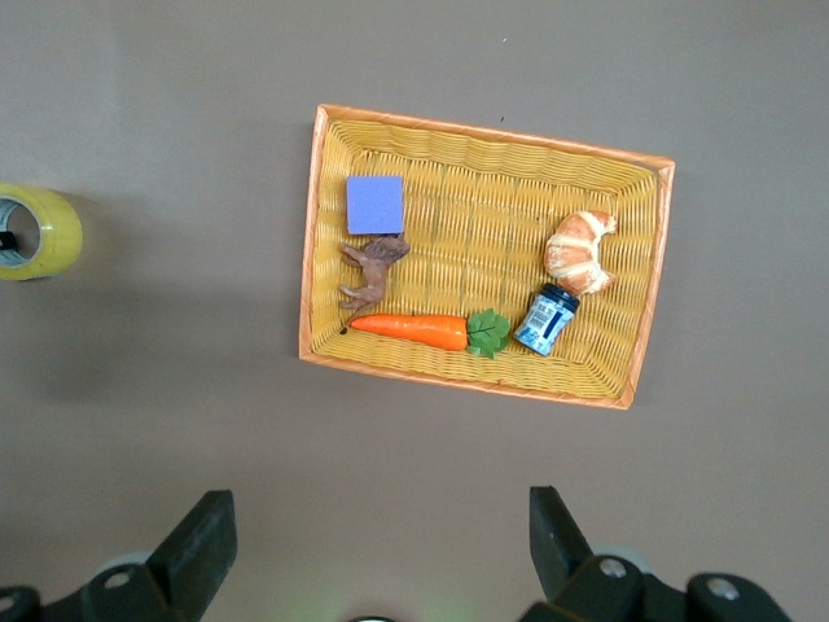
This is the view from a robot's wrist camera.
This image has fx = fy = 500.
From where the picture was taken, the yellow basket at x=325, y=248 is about 572 mm away.
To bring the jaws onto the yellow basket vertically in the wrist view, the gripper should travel 86 mm up.
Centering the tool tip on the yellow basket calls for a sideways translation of 90 mm left.
